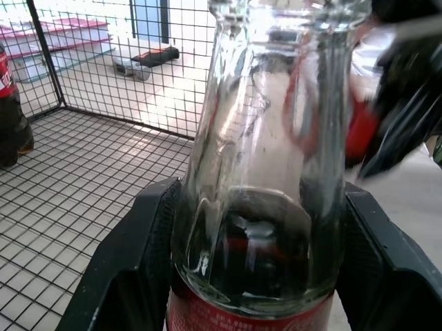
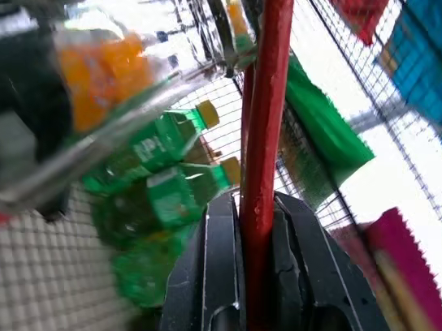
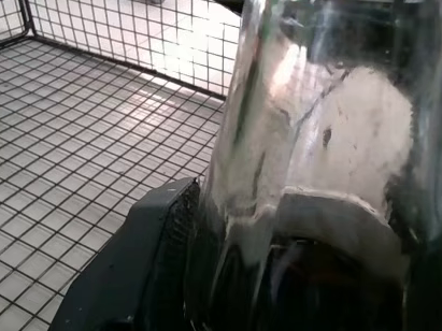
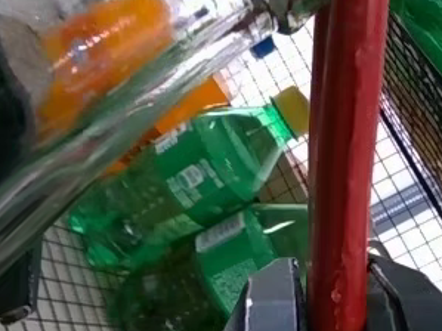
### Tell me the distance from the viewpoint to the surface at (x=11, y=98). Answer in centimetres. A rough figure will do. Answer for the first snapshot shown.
24 cm

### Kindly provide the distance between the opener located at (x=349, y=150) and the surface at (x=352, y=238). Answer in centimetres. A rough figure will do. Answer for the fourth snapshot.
1 cm

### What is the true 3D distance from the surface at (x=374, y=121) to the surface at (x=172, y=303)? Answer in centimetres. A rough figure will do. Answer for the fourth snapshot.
33 cm

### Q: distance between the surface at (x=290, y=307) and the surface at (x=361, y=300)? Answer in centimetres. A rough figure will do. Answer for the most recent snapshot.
1 cm

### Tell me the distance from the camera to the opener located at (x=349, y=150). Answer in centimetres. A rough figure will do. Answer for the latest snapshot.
7 cm

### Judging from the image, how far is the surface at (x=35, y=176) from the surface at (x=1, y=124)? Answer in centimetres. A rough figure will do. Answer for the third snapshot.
6 cm

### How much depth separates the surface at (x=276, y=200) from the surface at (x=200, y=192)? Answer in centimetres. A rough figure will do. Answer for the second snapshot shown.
26 cm

